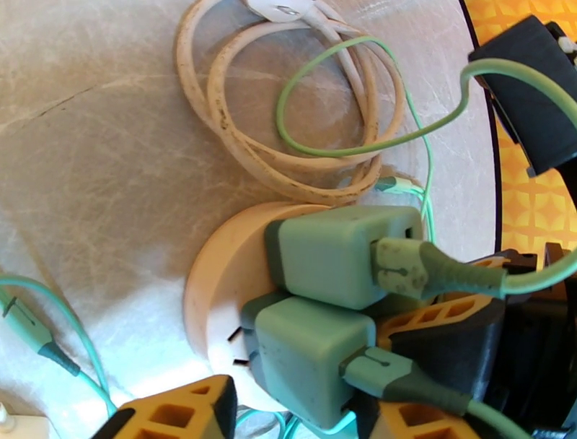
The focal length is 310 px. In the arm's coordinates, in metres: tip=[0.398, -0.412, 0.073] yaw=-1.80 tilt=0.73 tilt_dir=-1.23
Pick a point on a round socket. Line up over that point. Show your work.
Round socket: at (216, 289)
Spot straight below the gripper: (298, 380)
Gap right in the picture ≈ -0.013 m
Gap up in the picture ≈ 0.026 m
Picture right, in the arm's axes = (cos(yaw), sin(yaw)) = (cos(-1.80), sin(-1.80)) = (-0.227, -0.974)
Picture up, in the arm's axes = (-sin(yaw), cos(yaw)) = (0.974, -0.227)
Move = gap right * picture right + gap up * picture up = -0.013 * (-0.227, -0.974) + 0.026 * (0.974, -0.227) = (0.028, 0.007) m
Target = tip + move = (0.398, -0.412) + (0.028, 0.007) = (0.426, -0.405) m
Length of the move = sqrt(0.028^2 + 0.007^2) = 0.029 m
Lined up to begin with (within 0.02 m)? 0.029 >= 0.02, so no
